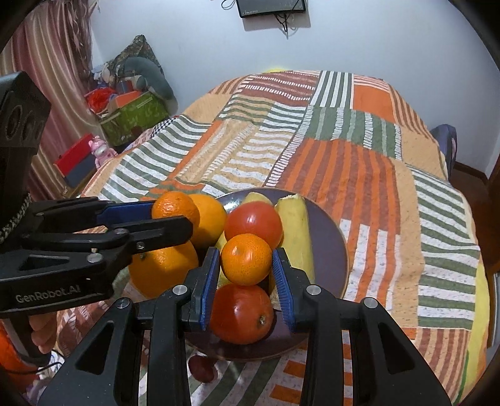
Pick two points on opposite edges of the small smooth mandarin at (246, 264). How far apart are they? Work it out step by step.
Real size ≈ 3.5 cm
Edge pixels: (246, 233), (246, 286)
Apparent size = 286 − 233 = 53 px
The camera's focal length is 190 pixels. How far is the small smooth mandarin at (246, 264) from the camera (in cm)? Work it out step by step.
Distance = focal length × real size / apparent size = 190 × 3.5 / 53 = 12.5 cm
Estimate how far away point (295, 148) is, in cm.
31.1
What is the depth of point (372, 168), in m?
0.237
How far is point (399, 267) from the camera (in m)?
0.139
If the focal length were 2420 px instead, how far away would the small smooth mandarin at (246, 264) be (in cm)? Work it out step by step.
Distance = focal length × real size / apparent size = 2420 × 3.5 / 53 = 159.8 cm
